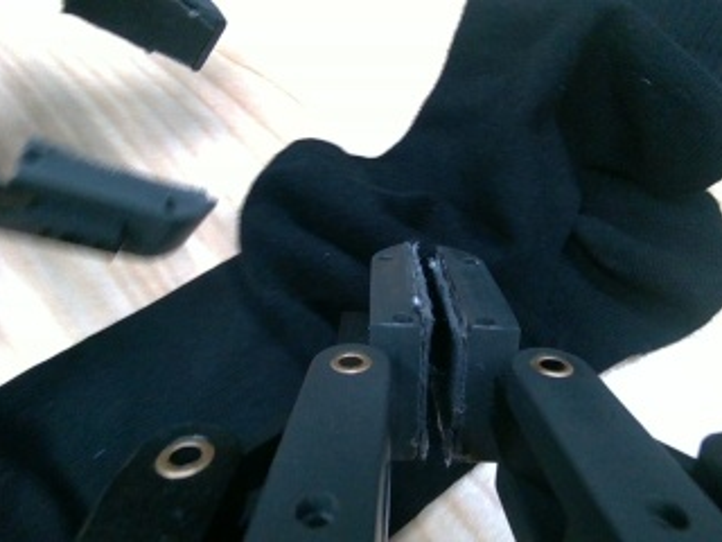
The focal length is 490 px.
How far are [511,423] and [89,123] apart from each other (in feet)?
0.579

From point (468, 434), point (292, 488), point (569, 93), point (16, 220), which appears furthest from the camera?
point (569, 93)

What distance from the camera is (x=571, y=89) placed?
0.123 m

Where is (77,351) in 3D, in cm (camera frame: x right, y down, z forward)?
(-7.0, 2.0, 12.5)

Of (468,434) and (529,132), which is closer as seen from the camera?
(468,434)

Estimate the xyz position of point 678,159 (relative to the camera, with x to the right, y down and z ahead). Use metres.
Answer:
(0.074, -0.026, 0.110)

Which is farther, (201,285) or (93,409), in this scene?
(201,285)

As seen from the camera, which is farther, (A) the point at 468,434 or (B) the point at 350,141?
(B) the point at 350,141

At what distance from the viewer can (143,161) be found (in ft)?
0.547

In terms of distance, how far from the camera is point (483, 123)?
127 mm

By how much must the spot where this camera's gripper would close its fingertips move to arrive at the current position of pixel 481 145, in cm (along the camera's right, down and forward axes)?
(1.7, -3.8, 1.2)

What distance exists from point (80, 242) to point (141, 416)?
0.042 m

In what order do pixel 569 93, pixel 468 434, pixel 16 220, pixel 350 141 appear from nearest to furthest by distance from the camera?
pixel 468 434 < pixel 16 220 < pixel 569 93 < pixel 350 141

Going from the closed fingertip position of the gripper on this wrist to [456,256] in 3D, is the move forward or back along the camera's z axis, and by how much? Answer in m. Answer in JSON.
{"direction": "back", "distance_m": 0.018}

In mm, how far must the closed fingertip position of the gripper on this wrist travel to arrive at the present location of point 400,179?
39

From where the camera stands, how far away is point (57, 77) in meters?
0.191

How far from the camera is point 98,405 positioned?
0.105 meters

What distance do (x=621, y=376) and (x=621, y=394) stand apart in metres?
0.011

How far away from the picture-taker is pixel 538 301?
0.351 feet

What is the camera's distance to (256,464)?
6.0cm

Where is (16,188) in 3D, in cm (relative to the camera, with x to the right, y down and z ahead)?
(-6.6, -1.6, 9.7)

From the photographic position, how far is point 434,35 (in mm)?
186

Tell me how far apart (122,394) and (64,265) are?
0.064 meters

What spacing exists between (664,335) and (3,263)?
0.598ft

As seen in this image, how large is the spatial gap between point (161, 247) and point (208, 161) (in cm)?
5.3

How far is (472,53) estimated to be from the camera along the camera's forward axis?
137 millimetres

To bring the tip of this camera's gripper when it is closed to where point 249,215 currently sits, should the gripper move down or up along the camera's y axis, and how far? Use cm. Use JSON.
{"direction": "up", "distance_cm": 2.0}
